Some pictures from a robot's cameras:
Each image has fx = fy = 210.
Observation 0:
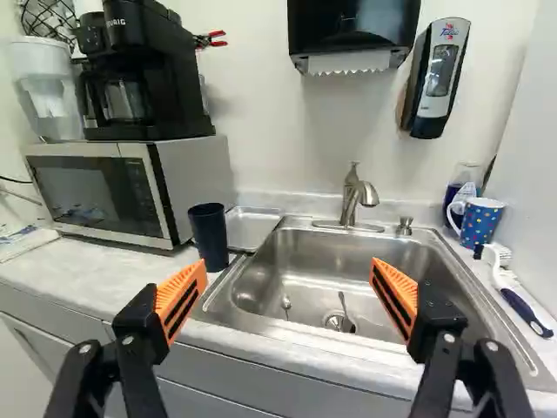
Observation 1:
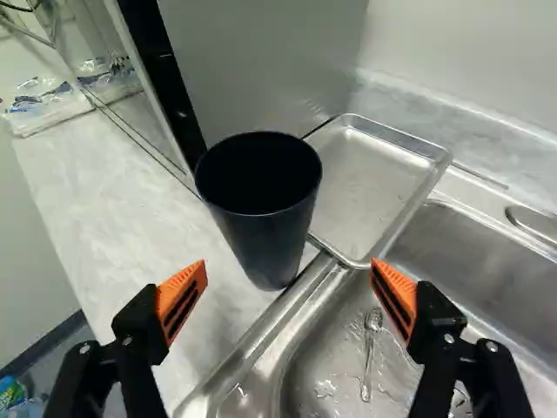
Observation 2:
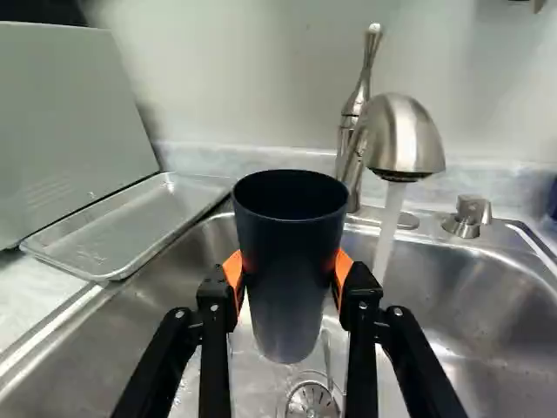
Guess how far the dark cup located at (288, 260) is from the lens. 4.6 inches
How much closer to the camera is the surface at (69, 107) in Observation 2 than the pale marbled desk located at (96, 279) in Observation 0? 6.5 inches
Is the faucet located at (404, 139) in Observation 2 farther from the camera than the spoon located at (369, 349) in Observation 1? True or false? False
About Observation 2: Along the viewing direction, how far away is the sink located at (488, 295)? 12.0 inches
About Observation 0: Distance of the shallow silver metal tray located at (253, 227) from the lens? 30.4 inches
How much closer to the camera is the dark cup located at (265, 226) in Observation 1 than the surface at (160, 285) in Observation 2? 7.7 inches
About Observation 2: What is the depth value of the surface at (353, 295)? 4.9 inches
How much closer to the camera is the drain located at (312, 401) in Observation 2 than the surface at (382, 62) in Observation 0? 6.4 inches
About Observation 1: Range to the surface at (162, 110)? 7.6 inches
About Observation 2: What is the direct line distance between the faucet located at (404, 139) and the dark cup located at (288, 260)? 4.3 inches
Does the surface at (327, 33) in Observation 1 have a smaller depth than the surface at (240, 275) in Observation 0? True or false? True
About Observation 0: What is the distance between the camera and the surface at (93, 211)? 23.9 inches
